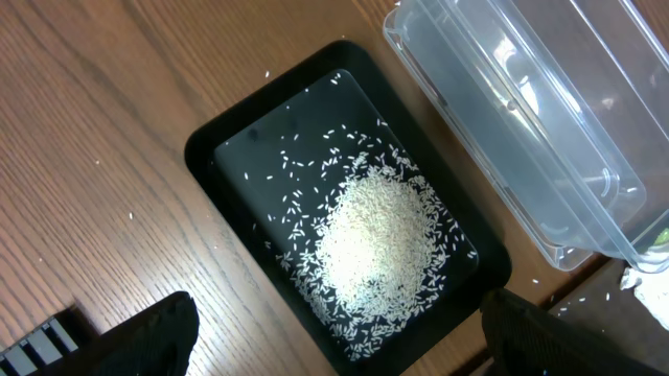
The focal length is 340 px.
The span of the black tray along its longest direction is 0.29m.
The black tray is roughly 0.20m across.
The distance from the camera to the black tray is 0.33m.
